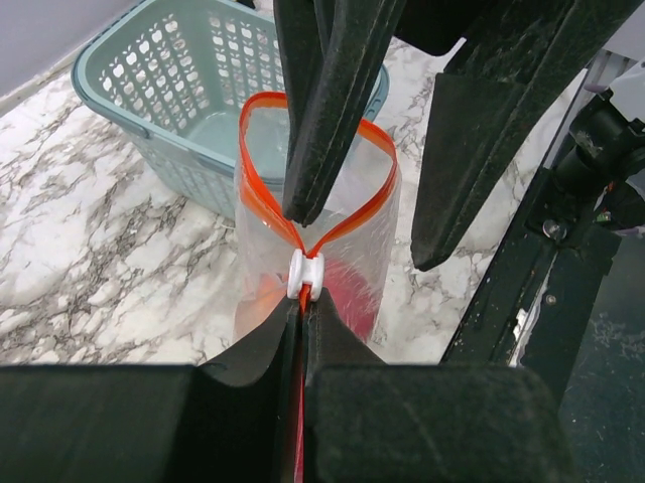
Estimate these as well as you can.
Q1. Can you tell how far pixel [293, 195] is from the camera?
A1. 91 millimetres

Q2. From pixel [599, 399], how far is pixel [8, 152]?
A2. 805 millimetres

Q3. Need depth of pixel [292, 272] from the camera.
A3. 125 millimetres

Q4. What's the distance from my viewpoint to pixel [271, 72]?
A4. 486 millimetres

